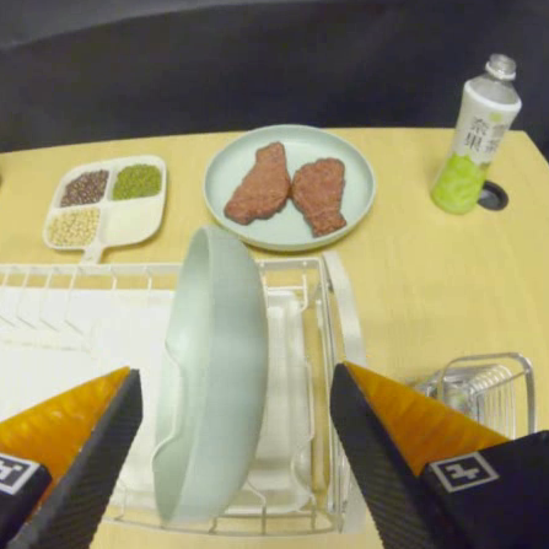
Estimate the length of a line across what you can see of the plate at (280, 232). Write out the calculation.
Physical size ≈ 21.7 cm
Edge pixels: (206, 201), (373, 174)
Size in the image = √((373 − 206)² + (201 − 174)²) = 169 px
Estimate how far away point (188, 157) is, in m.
0.58
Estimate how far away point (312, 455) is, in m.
0.27
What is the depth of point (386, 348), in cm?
34.1
